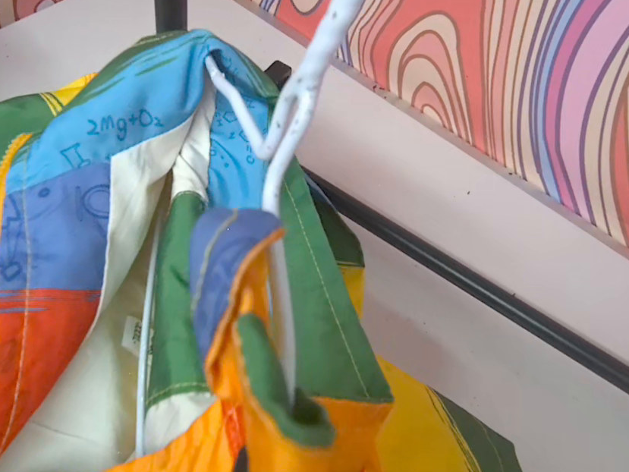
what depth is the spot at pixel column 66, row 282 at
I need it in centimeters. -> 18.0 centimeters.
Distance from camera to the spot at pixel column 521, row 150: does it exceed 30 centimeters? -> Yes.
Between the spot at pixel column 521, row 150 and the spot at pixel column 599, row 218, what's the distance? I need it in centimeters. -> 10.8 centimeters.
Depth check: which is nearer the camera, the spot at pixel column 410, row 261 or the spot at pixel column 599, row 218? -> The spot at pixel column 410, row 261.
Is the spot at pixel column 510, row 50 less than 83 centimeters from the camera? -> Yes.
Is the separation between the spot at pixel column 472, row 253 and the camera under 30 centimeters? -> No.
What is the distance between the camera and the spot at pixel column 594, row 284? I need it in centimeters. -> 53.7 centimeters.
